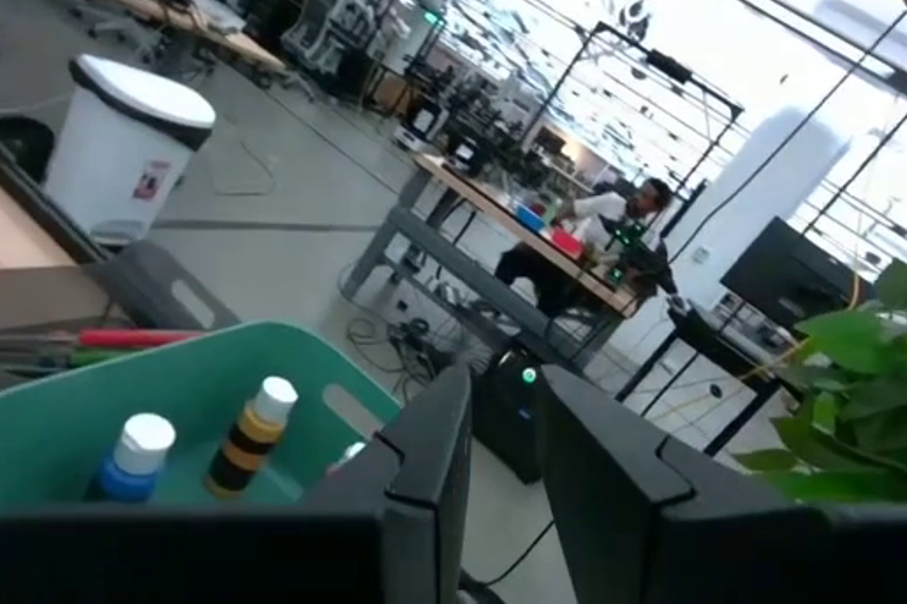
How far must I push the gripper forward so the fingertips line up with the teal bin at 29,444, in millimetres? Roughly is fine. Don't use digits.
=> one hundred thirty-nine millimetres
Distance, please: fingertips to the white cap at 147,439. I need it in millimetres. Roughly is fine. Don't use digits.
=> two hundred seventy-three millimetres
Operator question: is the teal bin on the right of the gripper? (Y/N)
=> N
